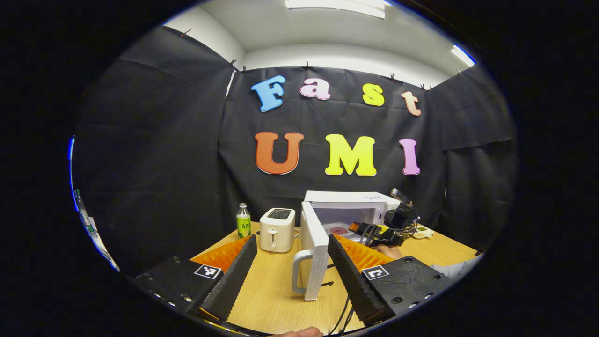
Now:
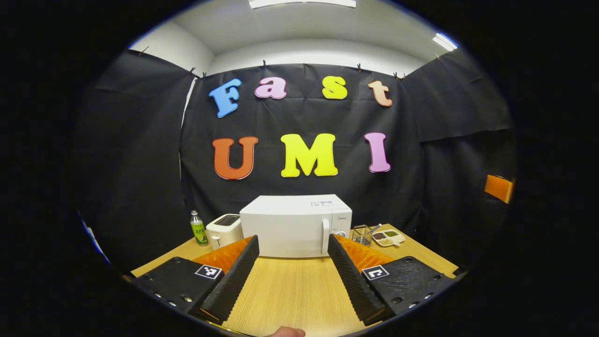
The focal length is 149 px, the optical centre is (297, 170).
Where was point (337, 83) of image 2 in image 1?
[375, 91]
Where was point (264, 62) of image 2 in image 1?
[306, 64]
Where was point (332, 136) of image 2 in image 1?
[372, 140]
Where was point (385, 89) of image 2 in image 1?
[415, 99]
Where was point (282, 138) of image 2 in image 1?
[327, 137]
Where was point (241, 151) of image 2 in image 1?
[286, 146]
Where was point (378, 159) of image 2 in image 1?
[410, 163]
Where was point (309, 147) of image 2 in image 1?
[351, 147]
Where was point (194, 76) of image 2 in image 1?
[234, 69]
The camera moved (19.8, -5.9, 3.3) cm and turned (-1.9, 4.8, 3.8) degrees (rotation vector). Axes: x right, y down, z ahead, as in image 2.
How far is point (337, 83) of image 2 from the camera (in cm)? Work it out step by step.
Same point in image 1: (375, 91)
Lens distortion: too large to triangulate
Estimated depth ~ 91.7 cm
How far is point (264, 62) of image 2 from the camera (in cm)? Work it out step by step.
Same point in image 1: (306, 64)
Lens distortion: too large to triangulate
Estimated depth ~ 88.3 cm
